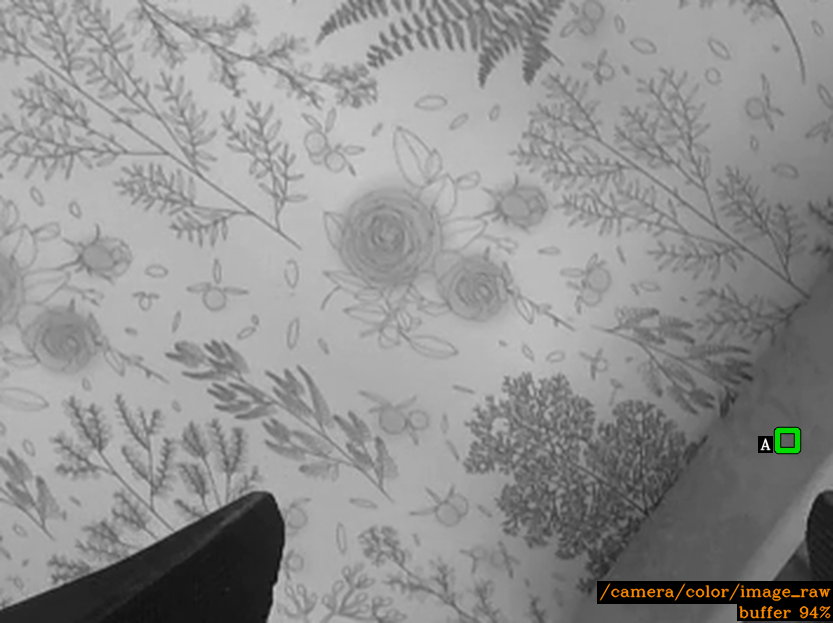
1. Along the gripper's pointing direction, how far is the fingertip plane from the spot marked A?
8.9 cm
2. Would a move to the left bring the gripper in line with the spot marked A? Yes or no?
No
